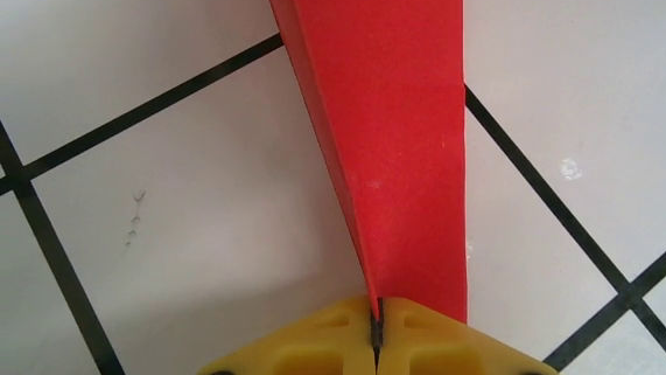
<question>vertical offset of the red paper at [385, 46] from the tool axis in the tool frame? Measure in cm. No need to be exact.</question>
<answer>5 up</answer>
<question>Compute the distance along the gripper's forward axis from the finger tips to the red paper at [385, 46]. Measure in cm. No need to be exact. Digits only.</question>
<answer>4</answer>
